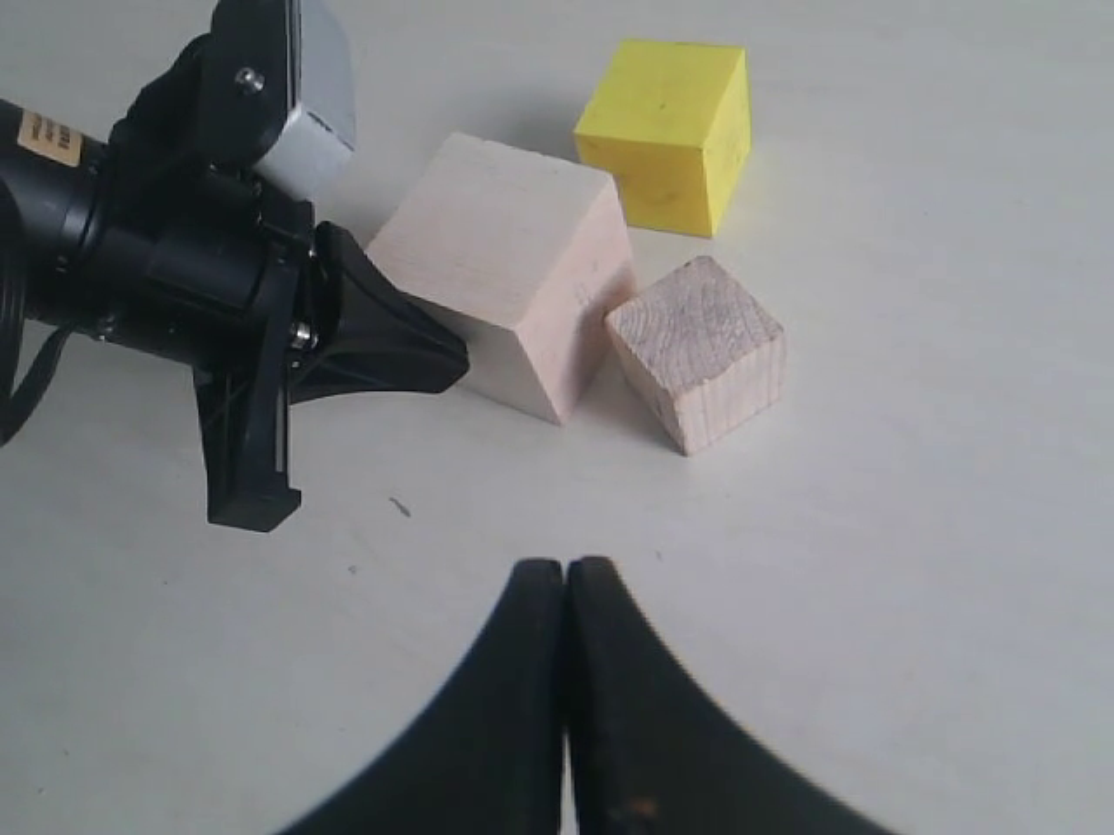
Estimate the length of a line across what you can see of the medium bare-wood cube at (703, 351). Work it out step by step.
Physical span ≈ 6.9 cm
Edges: (655, 282), (751, 419)
Apparent span = sqrt((751 - 655)^2 + (419 - 282)^2) = 167 px
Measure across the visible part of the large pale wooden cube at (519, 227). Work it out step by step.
Physical span ≈ 8.2 cm
Edges: (467, 340), (552, 157)
Apparent span = sqrt((552 - 467)^2 + (340 - 157)^2) = 202 px
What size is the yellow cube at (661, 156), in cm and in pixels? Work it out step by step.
Physical span ≈ 8.3 cm
Edges: (656, 230), (670, 42)
Apparent span = sqrt((670 - 656)^2 + (230 - 42)^2) = 189 px
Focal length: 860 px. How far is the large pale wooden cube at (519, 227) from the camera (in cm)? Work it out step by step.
Distance from the camera = focal length * physical span / apparent span = 860 * 8.2 / 202 = 34.9 cm
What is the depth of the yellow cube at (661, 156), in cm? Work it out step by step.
Distance from the camera = focal length * physical span / apparent span = 860 * 8.3 / 189 = 37.8 cm
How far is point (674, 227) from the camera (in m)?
0.409
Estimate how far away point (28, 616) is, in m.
0.395
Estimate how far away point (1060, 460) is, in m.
0.317
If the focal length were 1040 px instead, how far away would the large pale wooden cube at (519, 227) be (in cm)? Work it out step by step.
Distance from the camera = focal length * physical span / apparent span = 1040 * 8.2 / 202 = 42.2 cm
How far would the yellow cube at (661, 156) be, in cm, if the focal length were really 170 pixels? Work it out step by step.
Distance from the camera = focal length * physical span / apparent span = 170 * 8.3 / 189 = 7.5 cm
